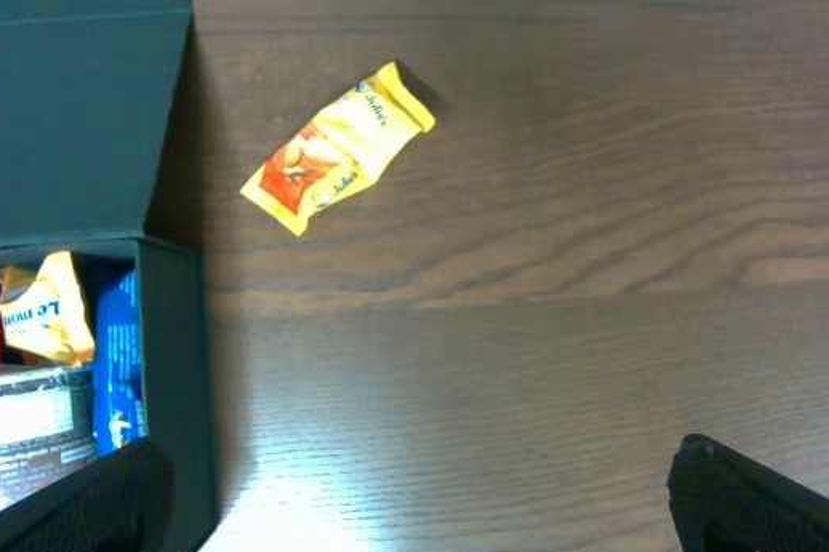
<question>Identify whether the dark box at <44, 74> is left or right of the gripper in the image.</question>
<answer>To center on the dark box at <44, 74>, the arm must translate left.</answer>
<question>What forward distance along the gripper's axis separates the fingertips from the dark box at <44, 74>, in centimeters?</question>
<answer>Looking down the gripper's axis, the fingertips are behind the dark box at <44, 74> by 27.7 cm.</answer>
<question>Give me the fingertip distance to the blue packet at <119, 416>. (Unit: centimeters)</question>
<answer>Right now, the blue packet at <119, 416> is 26.2 cm from the gripper tips.</answer>
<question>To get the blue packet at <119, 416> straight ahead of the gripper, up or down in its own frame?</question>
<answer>In the gripper's frame, the vertical direction toward the blue packet at <119, 416> is down.</answer>
